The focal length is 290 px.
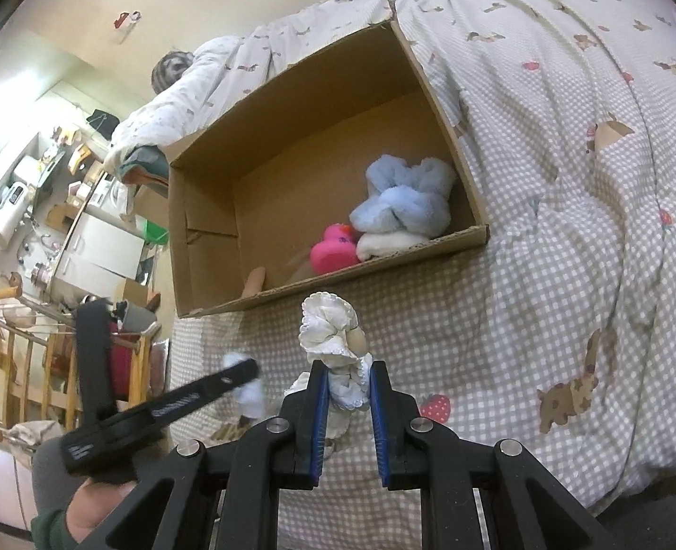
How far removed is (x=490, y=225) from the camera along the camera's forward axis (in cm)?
21.2

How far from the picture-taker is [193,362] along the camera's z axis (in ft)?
1.18

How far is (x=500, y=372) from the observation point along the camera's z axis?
16.0 centimetres

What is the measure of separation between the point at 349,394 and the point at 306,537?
0.20m

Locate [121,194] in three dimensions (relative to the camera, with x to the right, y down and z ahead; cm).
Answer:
(-77.9, -30.4, 80.8)

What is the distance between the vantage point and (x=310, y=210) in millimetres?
309

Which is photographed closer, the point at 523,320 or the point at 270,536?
the point at 270,536

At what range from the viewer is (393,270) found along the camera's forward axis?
0.23 metres

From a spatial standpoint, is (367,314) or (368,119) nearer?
(367,314)

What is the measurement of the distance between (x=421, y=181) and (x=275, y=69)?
778mm

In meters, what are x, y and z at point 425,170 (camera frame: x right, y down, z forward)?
(0.071, -0.087, 0.222)

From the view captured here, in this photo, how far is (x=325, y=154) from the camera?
0.996 feet

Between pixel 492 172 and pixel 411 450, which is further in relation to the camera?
pixel 492 172

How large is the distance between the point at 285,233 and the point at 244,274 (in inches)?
3.15

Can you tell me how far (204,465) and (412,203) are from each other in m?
0.20

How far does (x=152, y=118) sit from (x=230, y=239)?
1.874 feet

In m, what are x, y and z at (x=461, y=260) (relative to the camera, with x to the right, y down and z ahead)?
(0.091, -0.012, 0.202)

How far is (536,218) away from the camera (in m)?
0.18

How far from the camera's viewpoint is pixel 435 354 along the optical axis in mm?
195

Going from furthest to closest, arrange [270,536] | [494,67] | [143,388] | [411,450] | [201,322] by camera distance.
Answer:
1. [143,388]
2. [201,322]
3. [494,67]
4. [411,450]
5. [270,536]

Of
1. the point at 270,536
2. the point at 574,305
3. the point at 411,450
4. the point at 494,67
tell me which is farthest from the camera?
the point at 494,67

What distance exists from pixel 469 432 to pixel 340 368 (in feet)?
0.38

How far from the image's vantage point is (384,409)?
0.08 meters
